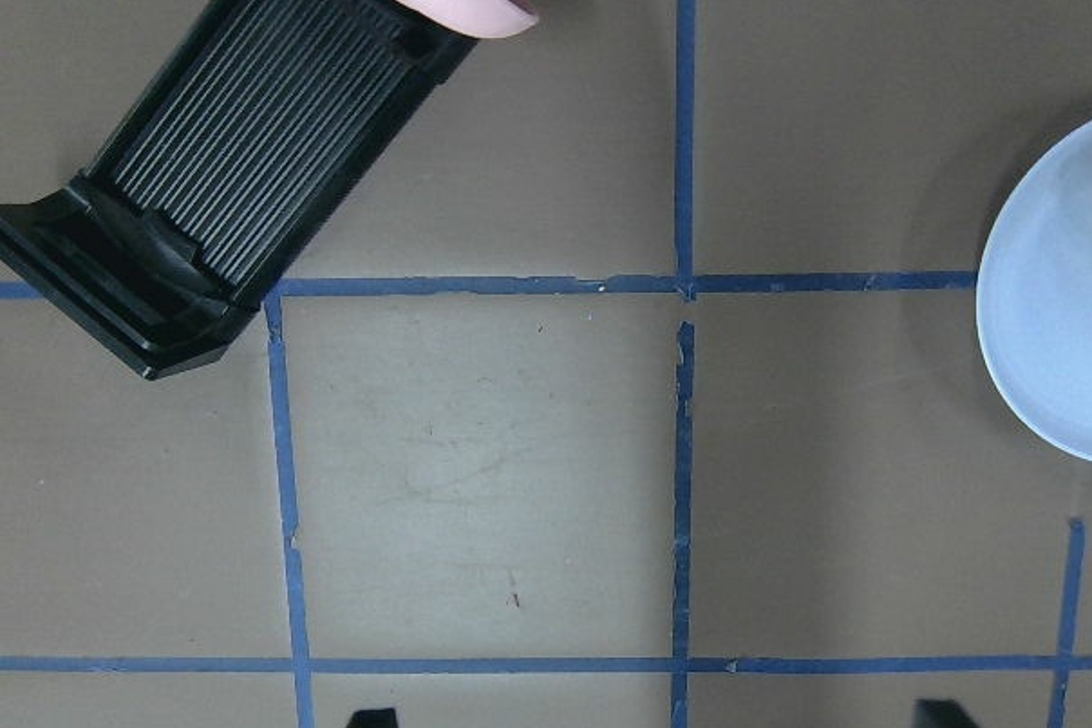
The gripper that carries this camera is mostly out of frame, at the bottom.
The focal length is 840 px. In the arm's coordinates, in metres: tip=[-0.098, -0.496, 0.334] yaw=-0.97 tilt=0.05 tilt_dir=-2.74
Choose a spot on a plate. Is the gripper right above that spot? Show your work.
Plate: pixel (1067, 284)
Going straight down, the gripper lands at: (614, 425)
Offset right in the picture ~ 0.259 m
Offset up in the picture ~ 0.079 m
Picture right, in the arm's axes = (cos(yaw), sin(yaw)) = (cos(-0.97), sin(-0.97)) = (0.565, -0.825)
Picture up, in the arm's axes = (-sin(yaw), cos(yaw)) = (0.825, 0.565)
Move = offset right * picture right + offset up * picture up = 0.259 * (0.565, -0.825) + 0.079 * (0.825, 0.565) = (0.212, -0.169) m
Goal = tip + move = (-0.098, -0.496) + (0.212, -0.169) = (0.114, -0.665) m
Length of the move = sqrt(0.212**2 + (-0.169)**2) = 0.271 m
Lined up (within 0.02 m)? 0.271 >= 0.02, so no
